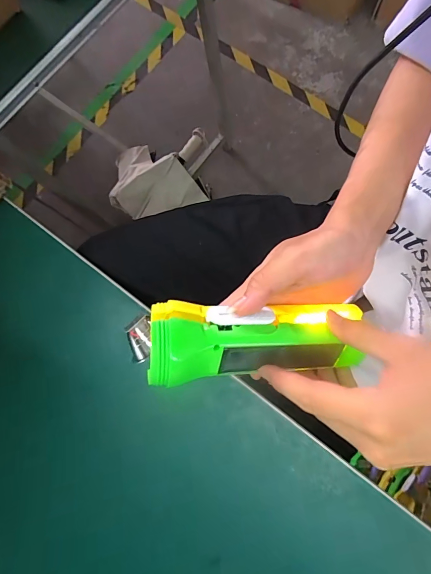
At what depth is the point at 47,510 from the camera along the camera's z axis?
1.117 feet

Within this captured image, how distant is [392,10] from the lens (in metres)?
1.191

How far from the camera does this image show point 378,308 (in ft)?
1.197

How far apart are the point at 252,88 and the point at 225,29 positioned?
23.9 centimetres

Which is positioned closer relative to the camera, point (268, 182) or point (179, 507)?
point (179, 507)

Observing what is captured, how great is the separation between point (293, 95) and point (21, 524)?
4.550 ft

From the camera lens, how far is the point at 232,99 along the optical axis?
1241 mm

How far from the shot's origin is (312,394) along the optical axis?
205 mm

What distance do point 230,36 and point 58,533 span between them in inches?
59.99

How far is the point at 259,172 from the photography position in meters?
1.187

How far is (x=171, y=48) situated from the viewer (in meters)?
1.317

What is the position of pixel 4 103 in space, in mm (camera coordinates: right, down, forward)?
(-269, -242, 466)

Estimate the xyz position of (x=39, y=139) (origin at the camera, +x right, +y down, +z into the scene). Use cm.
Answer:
(-60.5, -52.9, 125.3)

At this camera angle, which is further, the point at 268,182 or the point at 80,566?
the point at 268,182

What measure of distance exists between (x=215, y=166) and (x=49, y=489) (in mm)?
1023

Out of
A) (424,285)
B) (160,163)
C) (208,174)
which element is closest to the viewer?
(424,285)

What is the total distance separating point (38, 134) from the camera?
4.058ft

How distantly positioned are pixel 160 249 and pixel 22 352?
0.579 ft

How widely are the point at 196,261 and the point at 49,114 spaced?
3.649ft

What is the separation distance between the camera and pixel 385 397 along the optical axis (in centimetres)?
18.8

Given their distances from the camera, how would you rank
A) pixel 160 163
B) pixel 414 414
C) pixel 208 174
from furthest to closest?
pixel 208 174
pixel 160 163
pixel 414 414

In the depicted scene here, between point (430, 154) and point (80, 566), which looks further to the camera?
point (80, 566)

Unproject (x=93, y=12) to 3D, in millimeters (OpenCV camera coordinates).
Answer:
(-160, -377, 469)
